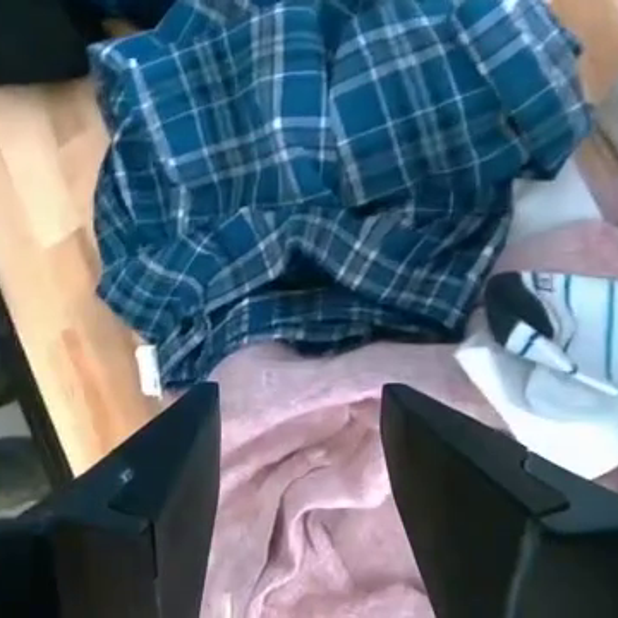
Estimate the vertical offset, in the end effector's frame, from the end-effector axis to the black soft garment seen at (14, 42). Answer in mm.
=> The gripper's vertical error to the black soft garment seen at (14, 42), expressed in its own frame, is 100 millimetres up.
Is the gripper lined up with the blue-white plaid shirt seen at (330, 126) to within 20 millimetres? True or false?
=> false
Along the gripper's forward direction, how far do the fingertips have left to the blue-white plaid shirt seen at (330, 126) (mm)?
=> In the pointing direction, the distance still to close between the jaws and the blue-white plaid shirt seen at (330, 126) is 242 millimetres.
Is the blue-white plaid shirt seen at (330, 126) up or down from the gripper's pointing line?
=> In the tool frame, pointing straight at the blue-white plaid shirt seen at (330, 126) requires the gripper to move up.
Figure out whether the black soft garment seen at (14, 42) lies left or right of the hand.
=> To line up with the black soft garment seen at (14, 42), the gripper must shift left.
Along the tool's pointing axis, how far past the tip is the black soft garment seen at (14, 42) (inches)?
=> The gripper's remaining advance to be level with the black soft garment seen at (14, 42) is 15.0 inches.
